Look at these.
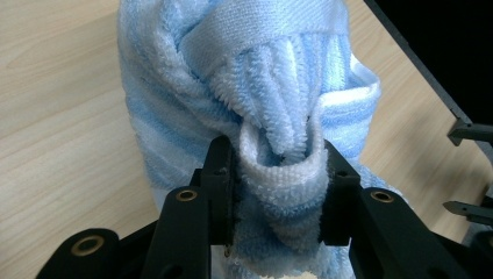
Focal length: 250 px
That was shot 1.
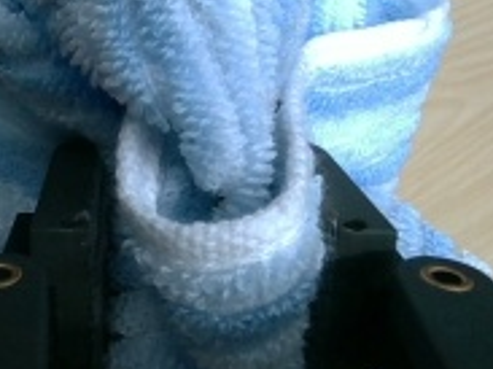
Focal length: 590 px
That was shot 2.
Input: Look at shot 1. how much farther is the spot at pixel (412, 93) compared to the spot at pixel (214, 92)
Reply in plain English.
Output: Compared with the spot at pixel (214, 92), the spot at pixel (412, 93) is farther from the lens by 26.1cm.
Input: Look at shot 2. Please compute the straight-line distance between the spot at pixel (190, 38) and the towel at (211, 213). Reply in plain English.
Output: The towel at (211, 213) lies at a distance from the spot at pixel (190, 38) of about 2.5cm.
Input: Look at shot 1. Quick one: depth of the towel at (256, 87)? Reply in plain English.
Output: The camera depth at the towel at (256, 87) is 8.2cm.
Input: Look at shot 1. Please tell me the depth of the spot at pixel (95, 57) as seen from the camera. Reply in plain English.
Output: As far as I can tell, the spot at pixel (95, 57) is 22.4cm from the camera.
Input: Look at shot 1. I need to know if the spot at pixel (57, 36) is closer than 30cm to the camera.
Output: Yes.
